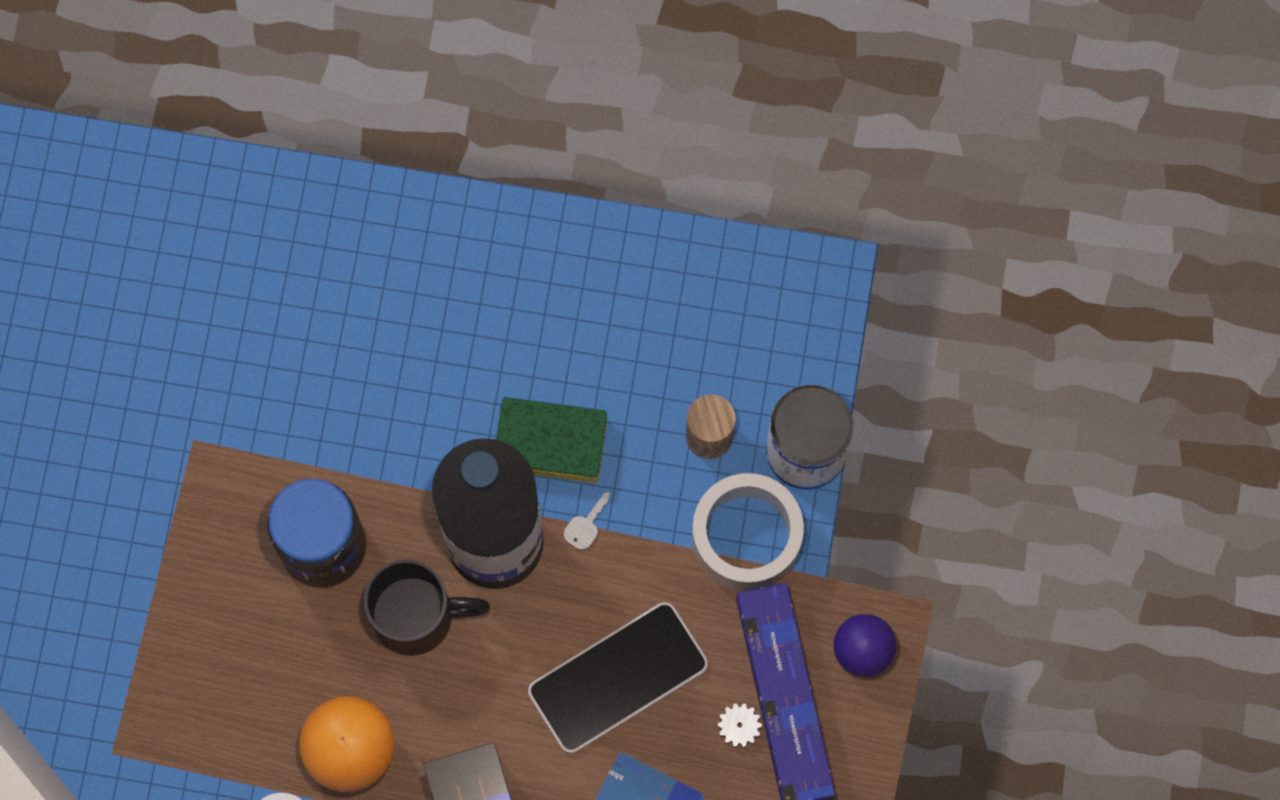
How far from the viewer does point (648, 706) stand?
2.93 m

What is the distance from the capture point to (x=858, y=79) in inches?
159.52

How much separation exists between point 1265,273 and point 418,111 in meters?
1.06

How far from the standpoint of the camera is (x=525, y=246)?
303.5 centimetres

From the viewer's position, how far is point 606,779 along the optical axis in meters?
2.92

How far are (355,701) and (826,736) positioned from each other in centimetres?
42.4

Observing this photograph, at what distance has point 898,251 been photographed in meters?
4.00

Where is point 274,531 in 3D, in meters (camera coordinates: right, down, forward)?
(-0.320, 0.115, 2.846)

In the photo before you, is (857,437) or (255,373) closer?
(255,373)

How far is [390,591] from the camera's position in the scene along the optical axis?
295.4 cm

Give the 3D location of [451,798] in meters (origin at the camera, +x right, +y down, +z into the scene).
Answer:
(-0.164, 0.347, 2.833)

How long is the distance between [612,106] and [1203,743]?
3.480ft

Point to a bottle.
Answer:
(489, 512)

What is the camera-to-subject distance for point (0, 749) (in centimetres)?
258.2

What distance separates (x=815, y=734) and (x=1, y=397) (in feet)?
2.66

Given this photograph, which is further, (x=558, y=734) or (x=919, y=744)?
(x=919, y=744)

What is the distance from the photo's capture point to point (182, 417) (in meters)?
3.00

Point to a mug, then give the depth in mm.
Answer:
[414,607], 2951 mm

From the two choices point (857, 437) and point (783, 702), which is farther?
point (857, 437)
